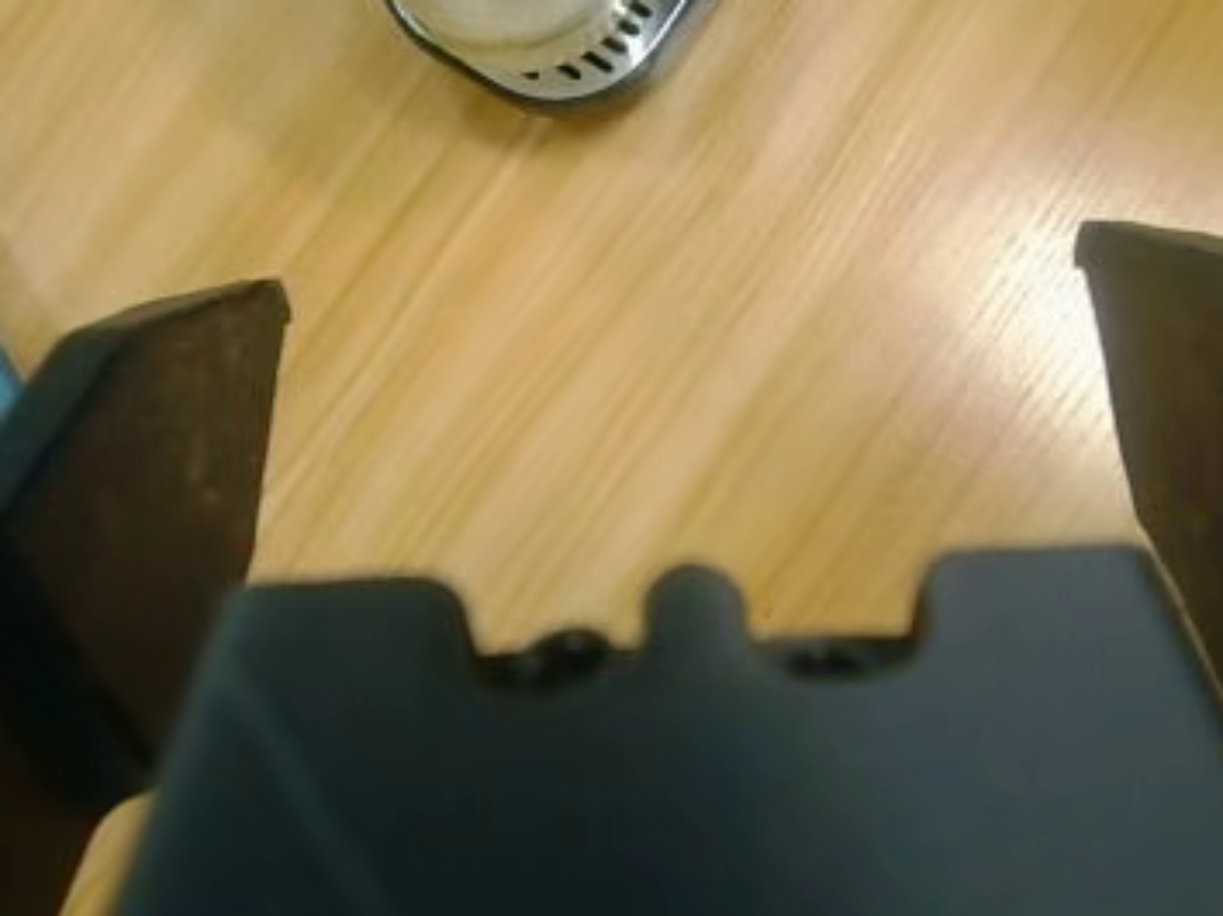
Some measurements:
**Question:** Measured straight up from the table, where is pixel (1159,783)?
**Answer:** ~22.3 cm

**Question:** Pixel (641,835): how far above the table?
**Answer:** ~22.6 cm

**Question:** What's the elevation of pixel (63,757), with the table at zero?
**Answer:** ~19.1 cm

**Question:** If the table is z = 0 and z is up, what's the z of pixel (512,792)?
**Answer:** ~22.4 cm

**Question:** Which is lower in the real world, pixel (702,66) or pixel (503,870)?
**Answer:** pixel (702,66)

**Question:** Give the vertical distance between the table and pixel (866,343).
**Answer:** ~0.0 cm

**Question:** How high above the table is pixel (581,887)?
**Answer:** ~22.7 cm

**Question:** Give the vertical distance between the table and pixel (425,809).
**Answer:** ~22.5 cm

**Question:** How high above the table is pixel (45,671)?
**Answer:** ~19.6 cm

